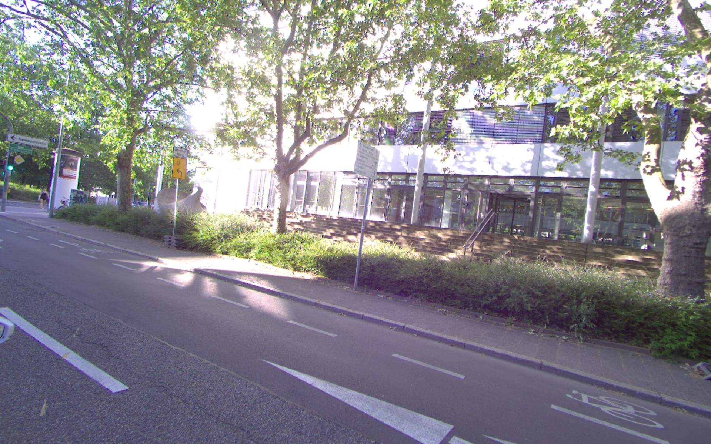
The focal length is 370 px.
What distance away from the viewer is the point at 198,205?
1626 cm

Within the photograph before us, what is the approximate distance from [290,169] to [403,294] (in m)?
5.60

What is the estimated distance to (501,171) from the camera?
65.7 ft

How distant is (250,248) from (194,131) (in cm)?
988

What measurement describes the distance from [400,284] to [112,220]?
14.2 metres

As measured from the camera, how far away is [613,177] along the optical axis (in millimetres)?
17414

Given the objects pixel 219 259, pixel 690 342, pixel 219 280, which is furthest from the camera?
pixel 219 259

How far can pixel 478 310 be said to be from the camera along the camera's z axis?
792 centimetres

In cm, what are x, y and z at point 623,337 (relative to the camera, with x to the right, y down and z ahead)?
(485, 185, 665)

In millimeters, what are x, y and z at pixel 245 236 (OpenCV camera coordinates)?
(-3812, 150, 12453)

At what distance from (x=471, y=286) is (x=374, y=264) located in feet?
8.24

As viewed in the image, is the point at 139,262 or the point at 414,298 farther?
the point at 139,262

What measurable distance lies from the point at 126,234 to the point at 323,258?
10.6m

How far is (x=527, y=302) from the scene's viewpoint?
7.28 metres

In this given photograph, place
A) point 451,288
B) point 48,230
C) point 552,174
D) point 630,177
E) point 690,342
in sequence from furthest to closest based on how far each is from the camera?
point 552,174, point 630,177, point 48,230, point 451,288, point 690,342

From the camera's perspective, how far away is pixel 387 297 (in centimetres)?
891

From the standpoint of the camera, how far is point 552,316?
715 cm

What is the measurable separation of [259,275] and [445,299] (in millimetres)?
4924

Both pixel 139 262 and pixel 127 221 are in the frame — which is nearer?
pixel 139 262

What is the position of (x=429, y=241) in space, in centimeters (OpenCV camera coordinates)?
(322, 41, 1638)

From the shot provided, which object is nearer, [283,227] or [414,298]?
[414,298]

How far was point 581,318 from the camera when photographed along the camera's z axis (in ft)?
23.3

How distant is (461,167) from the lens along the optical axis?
69.5ft
